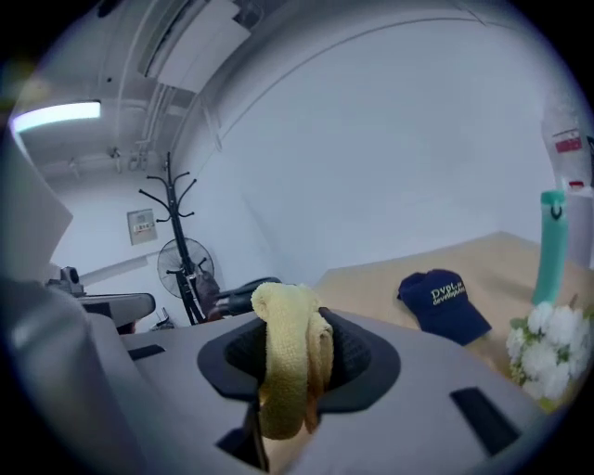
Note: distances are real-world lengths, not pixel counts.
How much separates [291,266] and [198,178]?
1786 millimetres

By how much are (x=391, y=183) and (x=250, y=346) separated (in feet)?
2.699

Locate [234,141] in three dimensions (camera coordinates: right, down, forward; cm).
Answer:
(-62.2, -92.3, 113.7)

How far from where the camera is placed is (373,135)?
1.990 feet

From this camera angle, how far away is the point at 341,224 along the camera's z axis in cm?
80.7

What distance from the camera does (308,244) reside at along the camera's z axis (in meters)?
0.944

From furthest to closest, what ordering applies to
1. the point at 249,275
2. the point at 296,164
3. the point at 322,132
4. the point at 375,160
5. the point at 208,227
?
1. the point at 208,227
2. the point at 249,275
3. the point at 296,164
4. the point at 322,132
5. the point at 375,160

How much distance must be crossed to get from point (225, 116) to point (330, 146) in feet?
4.415

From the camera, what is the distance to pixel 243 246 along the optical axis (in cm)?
131.8

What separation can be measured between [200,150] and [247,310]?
2215mm

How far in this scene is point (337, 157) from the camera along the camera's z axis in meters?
0.733

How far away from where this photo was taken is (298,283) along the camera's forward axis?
41.74 inches

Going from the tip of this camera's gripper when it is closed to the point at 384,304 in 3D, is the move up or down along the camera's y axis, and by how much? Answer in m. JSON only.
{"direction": "down", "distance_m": 0.156}

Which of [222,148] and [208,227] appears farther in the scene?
[208,227]

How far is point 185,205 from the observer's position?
203.0 centimetres

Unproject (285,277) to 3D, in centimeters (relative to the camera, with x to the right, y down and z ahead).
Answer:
(-11.0, 33.2, 112.1)

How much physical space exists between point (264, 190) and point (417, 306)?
43.43 inches

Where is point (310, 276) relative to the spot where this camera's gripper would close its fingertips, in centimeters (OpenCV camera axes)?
(8.9, 22.6, 88.3)

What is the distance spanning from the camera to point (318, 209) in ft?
2.815

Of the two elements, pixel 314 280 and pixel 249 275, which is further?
pixel 249 275

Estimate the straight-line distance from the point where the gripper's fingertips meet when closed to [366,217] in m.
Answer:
0.742

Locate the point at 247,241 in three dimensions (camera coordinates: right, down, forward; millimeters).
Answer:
(-482, 42, 1273)

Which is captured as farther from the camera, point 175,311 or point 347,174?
point 175,311

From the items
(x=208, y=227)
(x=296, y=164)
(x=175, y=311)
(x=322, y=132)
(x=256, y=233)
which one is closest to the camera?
(x=322, y=132)

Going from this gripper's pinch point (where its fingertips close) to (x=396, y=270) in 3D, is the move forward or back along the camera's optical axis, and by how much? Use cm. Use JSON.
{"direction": "forward", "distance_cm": 43.9}

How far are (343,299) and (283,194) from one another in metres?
0.768

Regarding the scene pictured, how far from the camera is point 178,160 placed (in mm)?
2014
